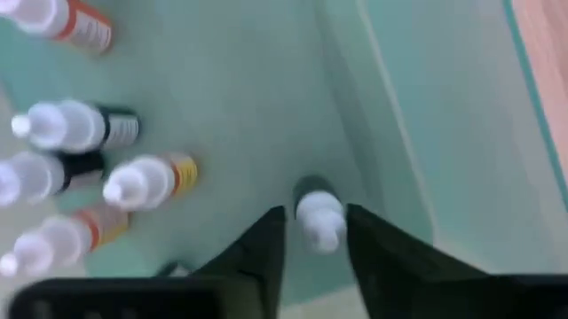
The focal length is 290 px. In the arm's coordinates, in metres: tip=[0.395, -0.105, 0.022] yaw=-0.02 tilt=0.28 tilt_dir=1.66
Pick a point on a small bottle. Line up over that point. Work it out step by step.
Small bottle: at (74, 127)
Where the gripper would land: (312, 212)
Gap right in the picture ≈ -0.085 m
Gap up in the picture ≈ 0.032 m
Picture right, in the arm's axes = (cos(yaw), sin(yaw)) = (cos(-0.02), sin(-0.02)) = (1.000, -0.020)
Picture up, in the arm's axes = (-sin(yaw), cos(yaw)) = (0.020, 1.000)
Move = gap right × picture right + gap up × picture up = -0.085 × (1.000, -0.020) + 0.032 × (0.020, 1.000) = (-0.084, 0.034) m
Target = tip + move = (0.395, -0.105) + (-0.084, 0.034) = (0.311, -0.071) m
Distance to move = √((-0.084)² + 0.034²) = 0.091 m
Lined up to begin with (within 0.02 m)? 0.091 ≥ 0.02, so no
